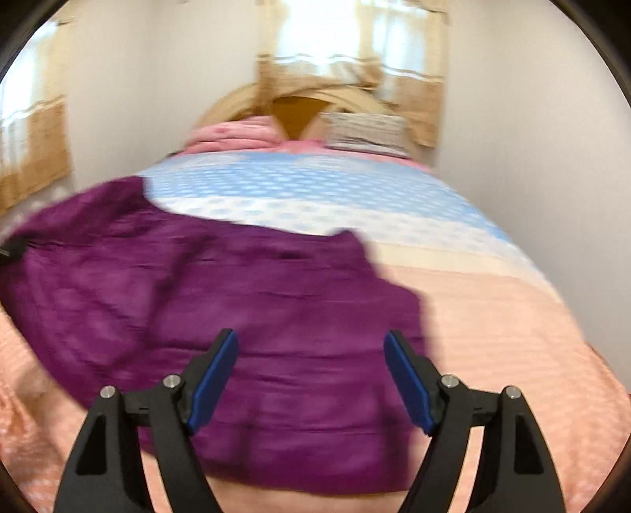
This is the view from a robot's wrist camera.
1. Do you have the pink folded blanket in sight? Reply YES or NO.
YES
